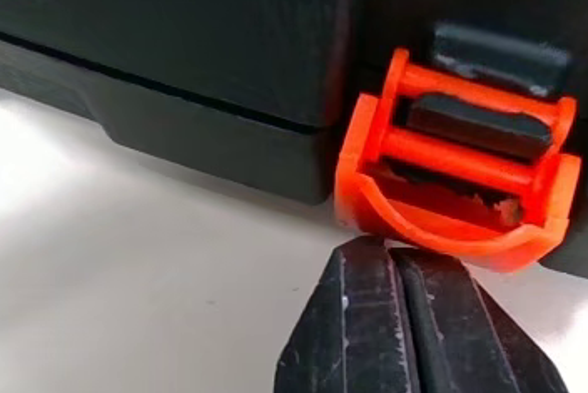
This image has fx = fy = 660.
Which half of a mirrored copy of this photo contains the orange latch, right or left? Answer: Left
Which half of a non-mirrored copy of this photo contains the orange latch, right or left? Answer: Right
